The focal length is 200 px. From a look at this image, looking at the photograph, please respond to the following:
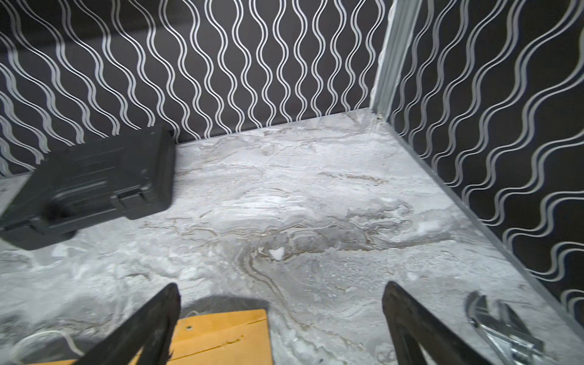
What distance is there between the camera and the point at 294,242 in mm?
311

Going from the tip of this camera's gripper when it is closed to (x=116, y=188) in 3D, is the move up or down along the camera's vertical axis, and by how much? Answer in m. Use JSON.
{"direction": "up", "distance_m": 0.035}

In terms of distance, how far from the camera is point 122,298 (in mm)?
278

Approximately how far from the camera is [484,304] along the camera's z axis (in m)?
0.233

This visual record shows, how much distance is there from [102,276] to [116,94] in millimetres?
370

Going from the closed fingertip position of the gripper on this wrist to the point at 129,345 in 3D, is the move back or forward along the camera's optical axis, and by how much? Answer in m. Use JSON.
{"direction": "back", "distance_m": 0.030}

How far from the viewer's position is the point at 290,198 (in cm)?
36.7

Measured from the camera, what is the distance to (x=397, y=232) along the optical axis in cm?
30.7

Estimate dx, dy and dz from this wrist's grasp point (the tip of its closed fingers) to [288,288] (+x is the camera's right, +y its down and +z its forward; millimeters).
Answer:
(7, 85, 174)

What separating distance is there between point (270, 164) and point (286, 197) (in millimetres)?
95

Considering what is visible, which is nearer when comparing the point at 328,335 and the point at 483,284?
the point at 328,335

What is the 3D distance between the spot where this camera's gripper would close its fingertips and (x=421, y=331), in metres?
0.053

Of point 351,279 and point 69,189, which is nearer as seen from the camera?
point 351,279

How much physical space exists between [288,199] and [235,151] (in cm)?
18.9

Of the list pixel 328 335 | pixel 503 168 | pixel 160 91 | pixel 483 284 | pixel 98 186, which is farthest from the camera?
pixel 160 91

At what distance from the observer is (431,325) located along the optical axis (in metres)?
0.067

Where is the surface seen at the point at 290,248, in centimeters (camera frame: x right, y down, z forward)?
(1.2, 9.7, 30.6)

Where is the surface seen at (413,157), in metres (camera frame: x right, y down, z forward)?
(0.269, -0.042, 0.419)

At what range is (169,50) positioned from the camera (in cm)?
44.0

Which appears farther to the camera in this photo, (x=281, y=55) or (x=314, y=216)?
(x=281, y=55)

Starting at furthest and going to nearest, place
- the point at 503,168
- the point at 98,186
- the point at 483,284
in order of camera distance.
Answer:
the point at 98,186
the point at 503,168
the point at 483,284

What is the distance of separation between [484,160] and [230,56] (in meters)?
0.510

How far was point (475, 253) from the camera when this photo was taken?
0.913 ft

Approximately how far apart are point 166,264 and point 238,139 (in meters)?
0.299

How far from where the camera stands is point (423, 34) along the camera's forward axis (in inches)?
14.84

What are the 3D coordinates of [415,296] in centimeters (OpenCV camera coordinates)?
(16.4, 13.5, 25.1)

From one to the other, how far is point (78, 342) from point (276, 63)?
557mm
